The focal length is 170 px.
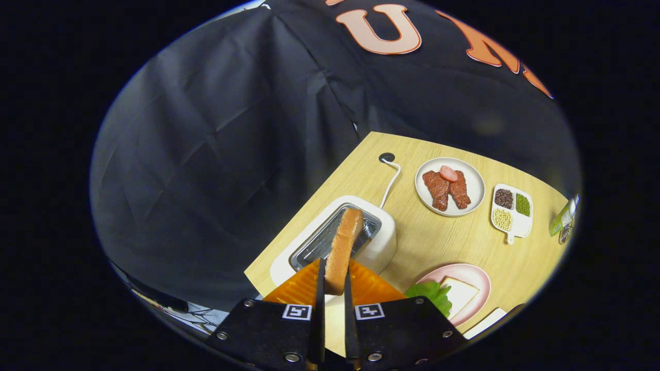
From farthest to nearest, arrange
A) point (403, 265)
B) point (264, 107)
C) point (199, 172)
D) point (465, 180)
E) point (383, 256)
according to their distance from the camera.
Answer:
point (264, 107), point (199, 172), point (465, 180), point (403, 265), point (383, 256)

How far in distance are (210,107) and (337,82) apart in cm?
68.5

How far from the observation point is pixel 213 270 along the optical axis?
657 millimetres

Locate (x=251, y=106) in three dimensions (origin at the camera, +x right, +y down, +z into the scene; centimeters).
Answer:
(-40.5, -47.7, 64.7)

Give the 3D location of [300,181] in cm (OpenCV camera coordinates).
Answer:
(-21.1, -7.9, 99.6)

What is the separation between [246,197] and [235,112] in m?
0.482

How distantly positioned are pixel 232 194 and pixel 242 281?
0.631 m

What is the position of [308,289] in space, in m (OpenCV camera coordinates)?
(-0.017, 0.068, 0.086)

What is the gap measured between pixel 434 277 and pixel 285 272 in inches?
11.23

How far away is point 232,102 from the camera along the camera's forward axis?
0.571 m

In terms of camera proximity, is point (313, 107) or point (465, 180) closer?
point (465, 180)

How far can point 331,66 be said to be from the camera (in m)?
0.675

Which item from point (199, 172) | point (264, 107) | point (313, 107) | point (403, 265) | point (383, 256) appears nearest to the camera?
point (383, 256)

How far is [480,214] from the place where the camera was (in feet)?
1.015

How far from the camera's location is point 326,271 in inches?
4.43

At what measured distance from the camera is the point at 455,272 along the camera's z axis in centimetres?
24.6

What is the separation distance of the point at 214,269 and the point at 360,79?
1439mm

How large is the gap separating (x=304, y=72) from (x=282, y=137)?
0.456m

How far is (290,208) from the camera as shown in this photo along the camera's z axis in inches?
38.16

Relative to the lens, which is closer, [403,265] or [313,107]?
[403,265]

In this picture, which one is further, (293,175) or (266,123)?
(293,175)

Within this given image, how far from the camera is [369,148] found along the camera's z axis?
0.645 m

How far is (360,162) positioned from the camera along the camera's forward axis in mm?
600
